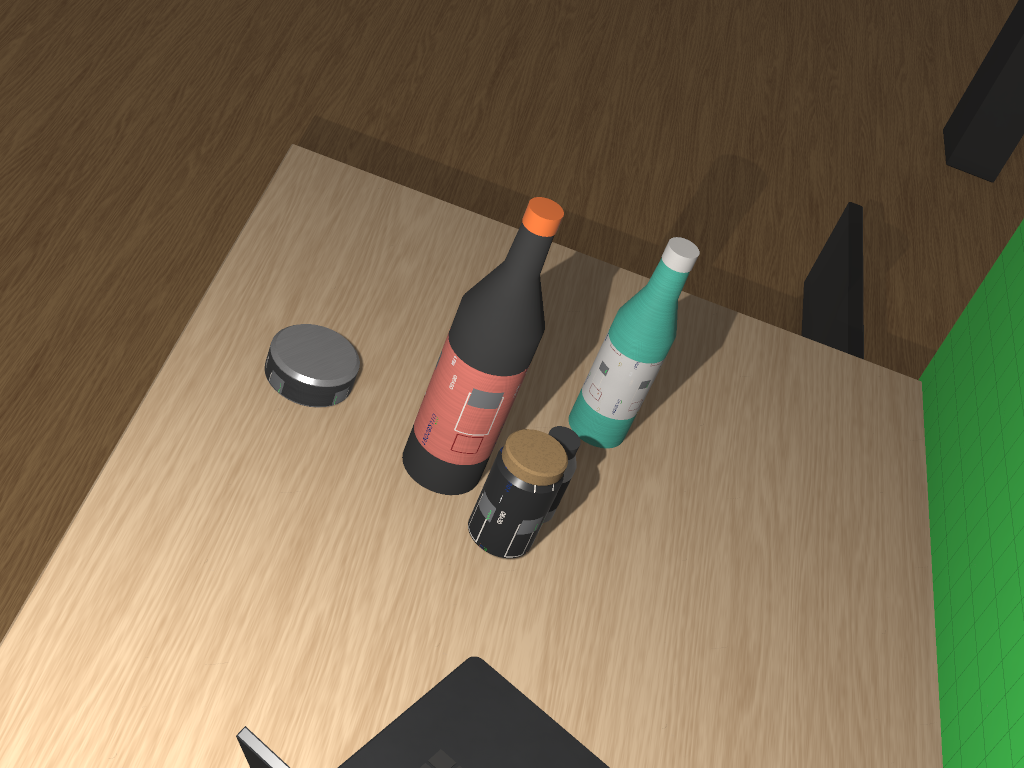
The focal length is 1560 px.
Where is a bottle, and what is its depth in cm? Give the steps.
Pixel: (483, 362)
Opposite edges: (450, 328), (530, 362)
Size in pixels = sqrt((530 - 450)^2 + (362 - 328)^2) = 87 px
Actual size ≈ 7.4 cm
Depth = focal length * actual size / size in pixels = 1560 * 7.4 / 87 = 132.7 cm
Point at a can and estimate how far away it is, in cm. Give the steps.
Pixel: (311, 365)
Opposite edges: (268, 351), (354, 379)
Size in pixels = sqrt((354 - 268)^2 + (379 - 351)^2) = 90 px
Actual size ≈ 8.3 cm
Depth = focal length * actual size / size in pixels = 1560 * 8.3 / 90 = 143.9 cm
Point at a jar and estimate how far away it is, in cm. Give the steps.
Pixel: (518, 493)
Opposite edges: (489, 552), (546, 434)
Size in pixels = sqrt((546 - 489)^2 + (552 - 434)^2) = 131 px
Actual size ≈ 11.8 cm
Depth = focal length * actual size / size in pixels = 1560 * 11.8 / 131 = 140.5 cm
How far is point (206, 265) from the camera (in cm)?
267.6
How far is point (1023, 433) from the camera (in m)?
1.458
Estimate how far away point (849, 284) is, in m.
2.874
